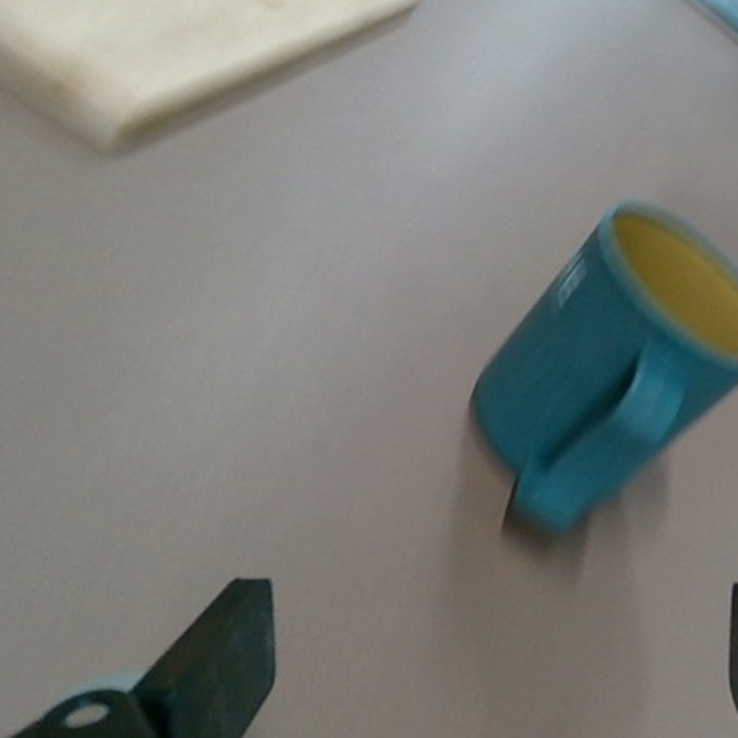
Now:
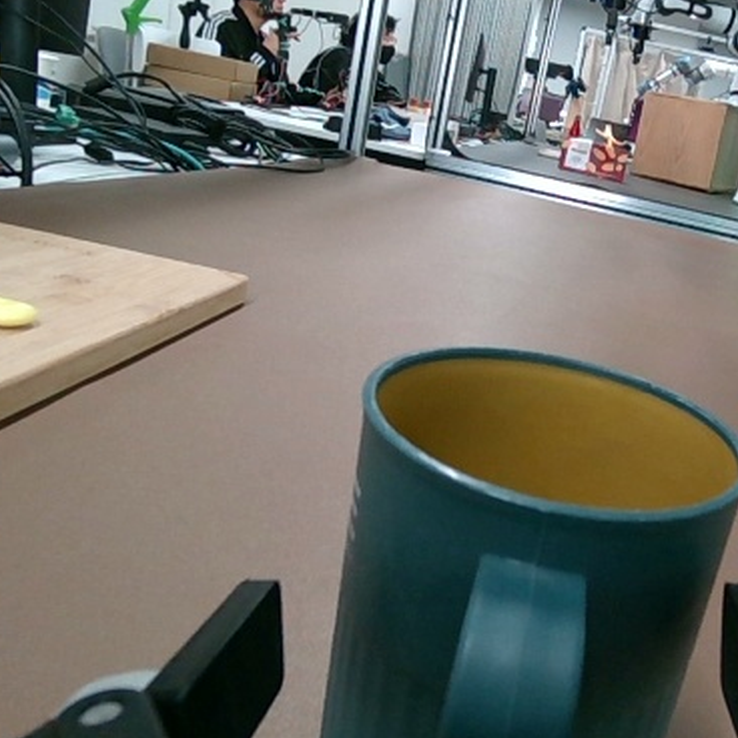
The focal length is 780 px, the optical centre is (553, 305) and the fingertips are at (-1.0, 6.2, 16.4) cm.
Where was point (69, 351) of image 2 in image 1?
[296, 38]
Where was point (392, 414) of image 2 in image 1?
[617, 234]
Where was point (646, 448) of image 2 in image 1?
[725, 305]
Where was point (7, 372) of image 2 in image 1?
[254, 49]
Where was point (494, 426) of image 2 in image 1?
[649, 257]
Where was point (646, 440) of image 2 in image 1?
[727, 300]
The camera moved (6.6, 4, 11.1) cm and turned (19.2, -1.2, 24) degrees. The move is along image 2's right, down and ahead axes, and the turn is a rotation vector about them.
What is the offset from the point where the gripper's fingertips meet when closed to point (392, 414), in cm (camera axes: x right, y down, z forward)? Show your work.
Same point in image 1: (617, 234)
Lens distortion: small
Without the rotation = (617, 234) rotated by (-19.2, 1.2, -24) degrees = (655, 467)
Disparity in x = 655 - 392 = 263 px
Pixels from centre = 655 - 553 = 102 px
Depth = (focal length * move right - pixels from centre * move ahead) / disparity = (780 * 6.6 - 102 * 11.1) / 263 = (5148 - 1132.2) / 263 = 4015.8 / 263 = 15.3 cm
Right of the camera = (x - centre x) * depth / focal length = (392 - 553) * 15.3 / 780 = -3.2 cm
Down from the camera = (y - centre y) * depth / focal length = (414 - 305) * 15.3 / 780 = 2.1 cm
From the fingertips = (right, down, depth) - fingertips = (-3.2, 2.1, 15.3) - (-1.0, 6.2, 16.4) = (-2.2, -4.1, -1.1) cm
Between the fingers? no
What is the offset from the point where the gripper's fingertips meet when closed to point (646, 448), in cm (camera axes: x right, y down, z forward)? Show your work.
Same point in image 1: (725, 305)
Lens distortion: small
Without the rotation = (725, 305) rotated by (-19.2, 1.2, -24) degrees = (790, 490)
Disparity in x = 790 - 646 = 144 px
Pixels from centre = 790 - 553 = 237 px
Depth = (focal length * move right - pixels from centre * move ahead) / disparity = (780 * 6.6 - 237 * 11.1) / 144 = (5148 - 2630.7) / 144 = 2517.3 / 144 = 17.5 cm
Right of the camera = (x - centre x) * depth / focal length = (646 - 553) * 17.5 / 780 = 2.1 cm
Down from the camera = (y - centre y) * depth / focal length = (448 - 305) * 17.5 / 780 = 3.2 cm
From the fingertips = (right, down, depth) - fingertips = (2.1, 3.2, 17.5) - (-1.0, 6.2, 16.4) = (3.1, -3.0, 1.1) cm
Between the fingers? no
